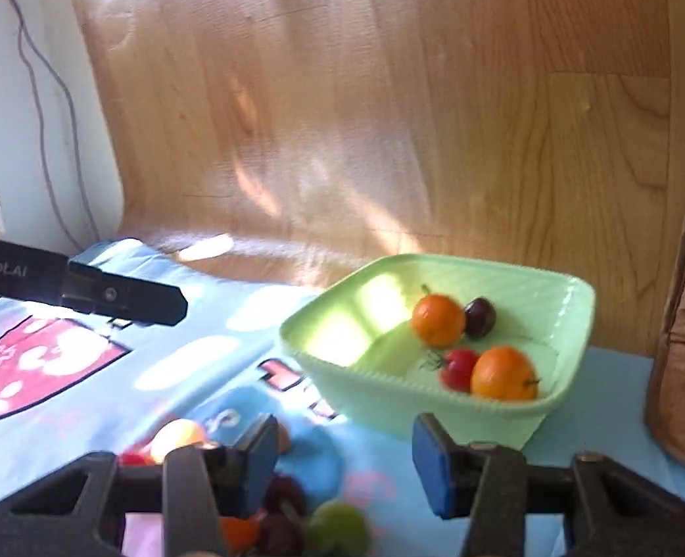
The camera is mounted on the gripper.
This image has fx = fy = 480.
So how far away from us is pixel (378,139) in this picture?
40.8 cm or so.
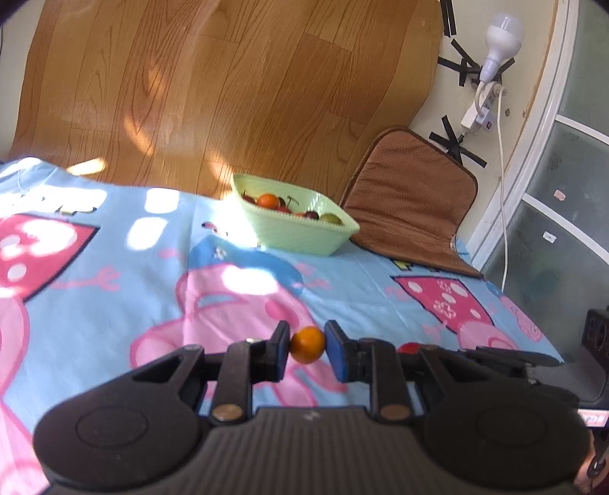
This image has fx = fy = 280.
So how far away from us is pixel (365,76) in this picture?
41.2 cm or so.
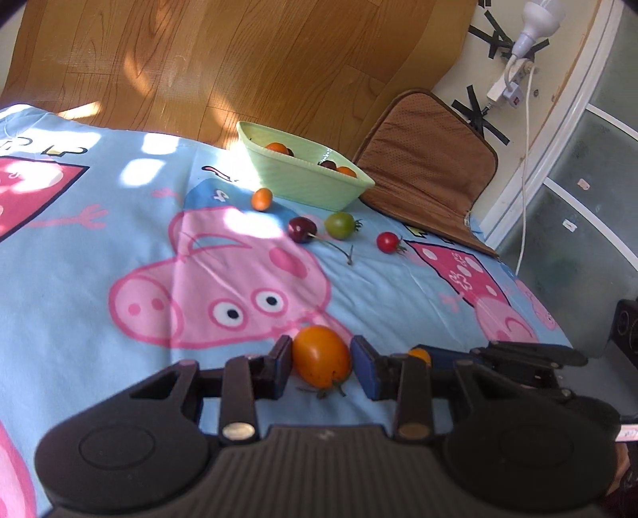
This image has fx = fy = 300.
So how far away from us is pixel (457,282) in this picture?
37.3 cm or so.
